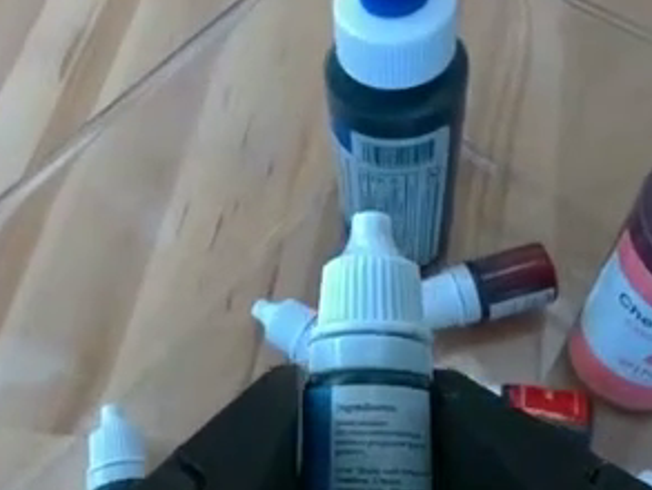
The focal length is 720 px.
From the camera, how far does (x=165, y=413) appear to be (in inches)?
8.55

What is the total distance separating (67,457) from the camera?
0.212m

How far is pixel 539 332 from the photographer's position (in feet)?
0.725

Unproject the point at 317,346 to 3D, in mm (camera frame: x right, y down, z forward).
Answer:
(-1, 14, 99)

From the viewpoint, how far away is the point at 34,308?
0.793 feet

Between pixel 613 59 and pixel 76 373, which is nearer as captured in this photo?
pixel 76 373

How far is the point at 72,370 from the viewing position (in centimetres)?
22.8

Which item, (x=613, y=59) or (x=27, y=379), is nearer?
(x=27, y=379)

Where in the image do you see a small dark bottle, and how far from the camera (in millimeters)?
(368, 457), 90 millimeters

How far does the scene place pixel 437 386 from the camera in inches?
3.88

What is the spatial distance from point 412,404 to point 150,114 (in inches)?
8.47

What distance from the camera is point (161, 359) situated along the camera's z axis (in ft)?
0.745

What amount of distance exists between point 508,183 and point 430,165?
7.5 cm

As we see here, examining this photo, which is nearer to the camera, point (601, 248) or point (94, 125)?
point (601, 248)

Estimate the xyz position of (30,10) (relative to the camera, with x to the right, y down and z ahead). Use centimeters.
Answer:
(-13.2, -10.4, 32.1)

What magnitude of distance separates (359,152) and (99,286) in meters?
0.112

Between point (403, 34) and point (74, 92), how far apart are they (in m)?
0.180

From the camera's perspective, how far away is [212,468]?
0.070 meters
